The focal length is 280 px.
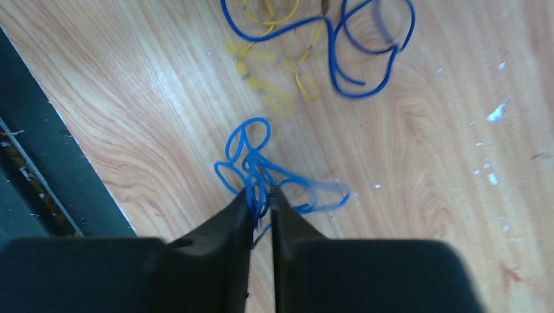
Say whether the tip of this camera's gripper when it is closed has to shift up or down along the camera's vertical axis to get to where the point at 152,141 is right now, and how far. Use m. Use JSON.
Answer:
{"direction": "up", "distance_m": 0.027}

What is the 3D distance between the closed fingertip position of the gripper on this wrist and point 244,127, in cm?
3.7

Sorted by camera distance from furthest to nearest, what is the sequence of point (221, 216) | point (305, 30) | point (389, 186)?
point (389, 186) → point (305, 30) → point (221, 216)

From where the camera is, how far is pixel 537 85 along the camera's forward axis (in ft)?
0.562

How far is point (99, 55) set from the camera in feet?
0.458

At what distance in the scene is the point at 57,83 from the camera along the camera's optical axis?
140 millimetres

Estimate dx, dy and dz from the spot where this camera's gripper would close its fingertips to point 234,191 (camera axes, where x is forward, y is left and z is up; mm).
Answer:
(12, 17, -1)

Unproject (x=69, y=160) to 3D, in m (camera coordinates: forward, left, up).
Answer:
(0.163, 0.120, -0.003)

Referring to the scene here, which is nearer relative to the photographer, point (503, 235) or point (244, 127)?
point (244, 127)

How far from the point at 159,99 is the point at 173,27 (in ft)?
0.121

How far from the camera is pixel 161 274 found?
0.041 metres

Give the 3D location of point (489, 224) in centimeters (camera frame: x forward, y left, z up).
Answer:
(18.6, -14.4, -4.7)

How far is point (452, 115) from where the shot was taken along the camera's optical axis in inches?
6.63

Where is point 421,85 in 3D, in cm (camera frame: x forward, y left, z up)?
(16.2, -8.5, 4.1)

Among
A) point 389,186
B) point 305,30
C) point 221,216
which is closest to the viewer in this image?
point 221,216

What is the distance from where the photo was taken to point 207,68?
147 mm

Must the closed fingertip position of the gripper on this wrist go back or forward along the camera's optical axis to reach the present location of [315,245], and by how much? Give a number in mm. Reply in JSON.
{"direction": "back", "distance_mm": 113}

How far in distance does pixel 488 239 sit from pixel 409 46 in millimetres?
141

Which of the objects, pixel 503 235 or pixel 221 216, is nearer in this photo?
pixel 221 216

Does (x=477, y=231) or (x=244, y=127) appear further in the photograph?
(x=477, y=231)

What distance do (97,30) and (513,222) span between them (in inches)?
10.88

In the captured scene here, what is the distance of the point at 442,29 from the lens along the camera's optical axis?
158mm

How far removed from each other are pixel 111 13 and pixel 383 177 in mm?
172

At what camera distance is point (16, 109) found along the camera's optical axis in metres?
0.157

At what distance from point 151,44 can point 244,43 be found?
4.7 cm

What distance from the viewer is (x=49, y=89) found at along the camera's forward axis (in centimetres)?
14.0

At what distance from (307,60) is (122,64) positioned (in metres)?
0.096
